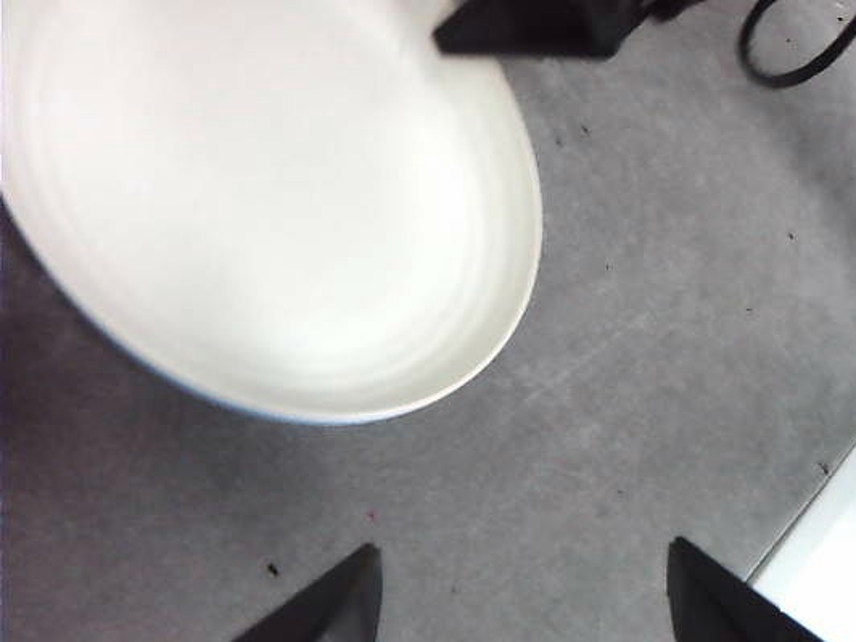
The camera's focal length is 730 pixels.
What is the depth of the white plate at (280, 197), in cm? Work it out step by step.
Real span ≈ 19.0 cm
Edge pixels: (12, 211), (539, 211)
Apparent span = 539 − 12 = 527 px
Distance from the camera = focal length × real span / apparent span = 730 × 19.0 / 527 = 26.3 cm
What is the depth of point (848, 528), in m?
0.44
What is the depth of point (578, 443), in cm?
36.5
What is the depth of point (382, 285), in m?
0.31
